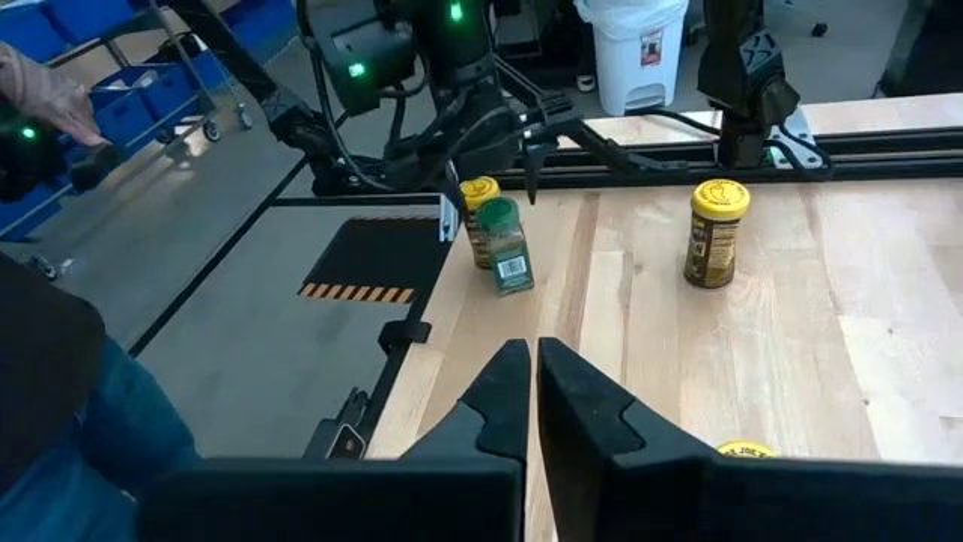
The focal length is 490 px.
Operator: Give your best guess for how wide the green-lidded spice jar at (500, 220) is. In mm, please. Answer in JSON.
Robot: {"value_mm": 41}
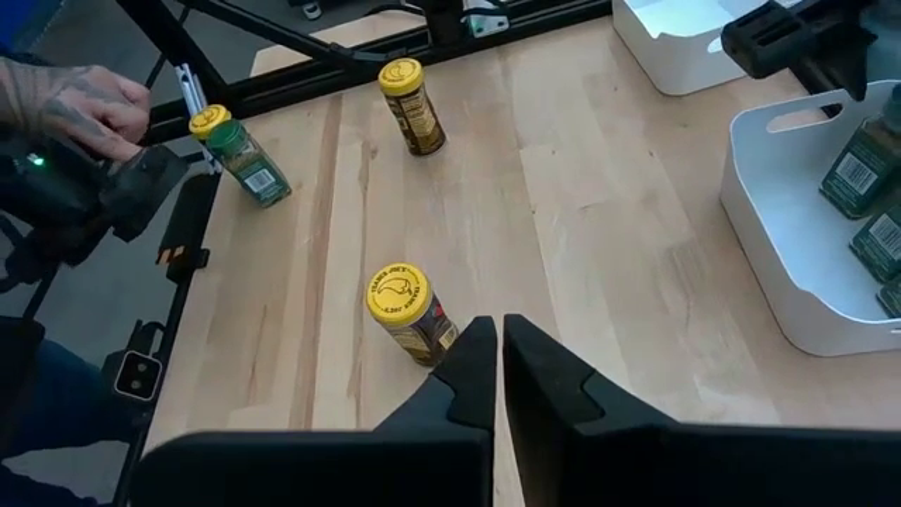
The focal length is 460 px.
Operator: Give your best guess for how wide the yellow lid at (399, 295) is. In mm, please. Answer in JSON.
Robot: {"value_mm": 48}
